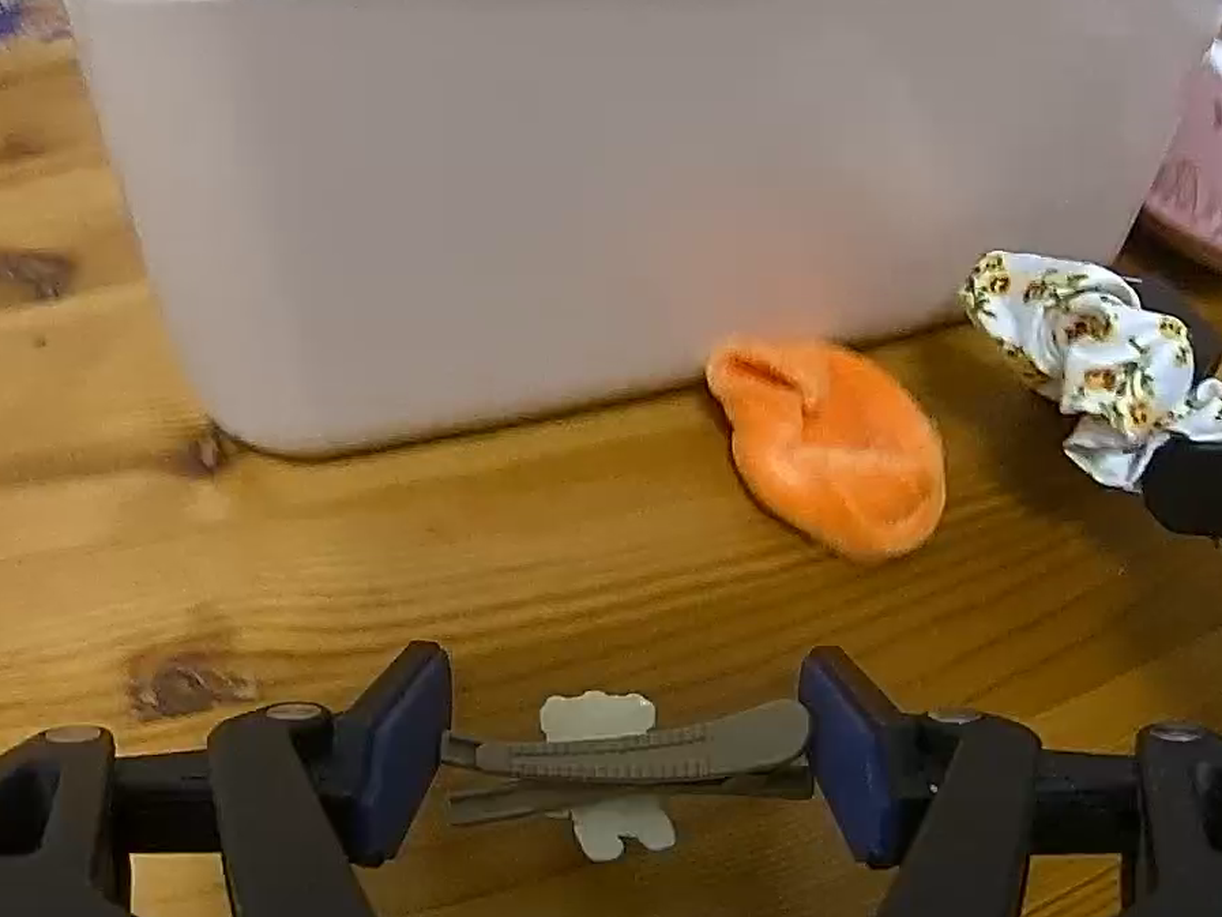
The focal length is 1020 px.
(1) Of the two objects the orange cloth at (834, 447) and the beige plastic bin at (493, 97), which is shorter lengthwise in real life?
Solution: The orange cloth.
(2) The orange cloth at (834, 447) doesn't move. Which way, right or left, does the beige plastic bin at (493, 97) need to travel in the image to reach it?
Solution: Right.
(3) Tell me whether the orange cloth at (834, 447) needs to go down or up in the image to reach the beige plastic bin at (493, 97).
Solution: Up.
